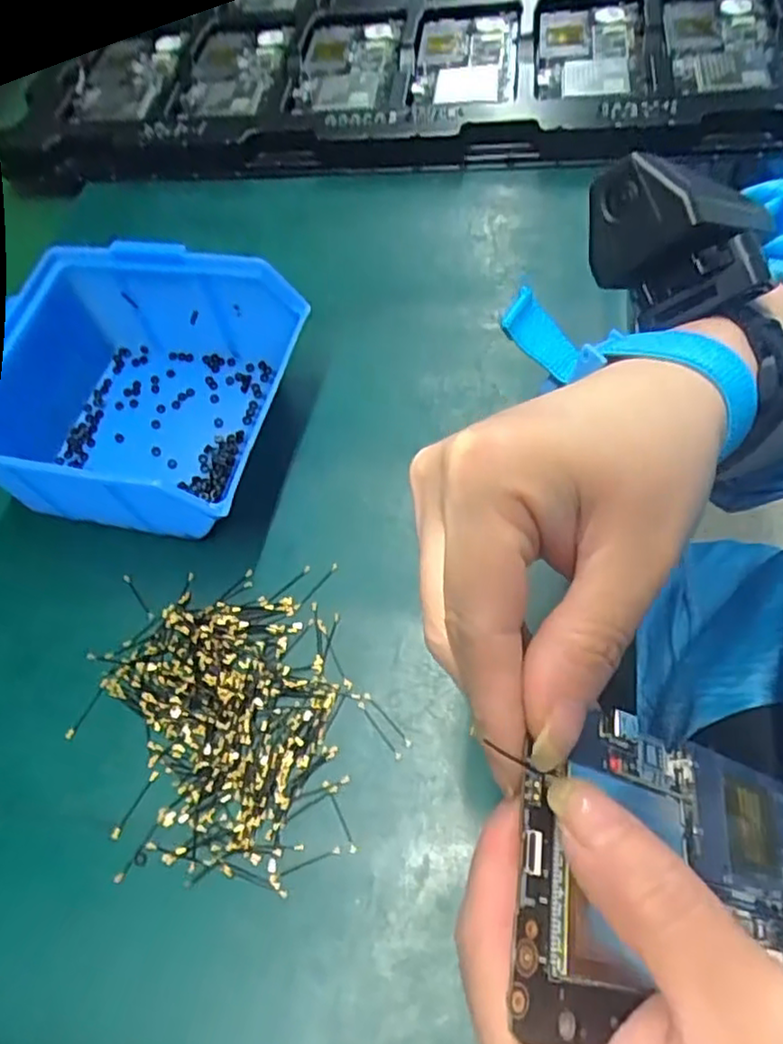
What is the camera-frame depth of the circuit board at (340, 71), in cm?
47.1
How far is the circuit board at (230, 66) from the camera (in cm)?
48.4
